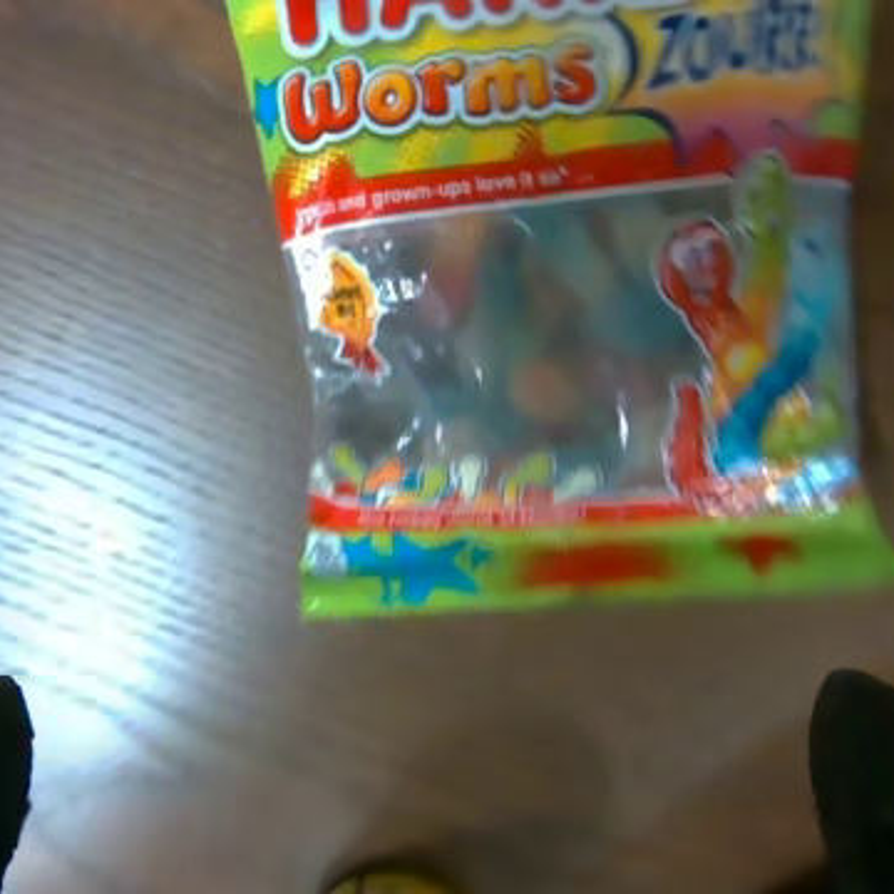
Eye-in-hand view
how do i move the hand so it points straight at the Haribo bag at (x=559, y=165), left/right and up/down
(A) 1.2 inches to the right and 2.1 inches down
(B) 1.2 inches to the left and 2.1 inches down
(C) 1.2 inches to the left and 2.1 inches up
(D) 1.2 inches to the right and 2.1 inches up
D
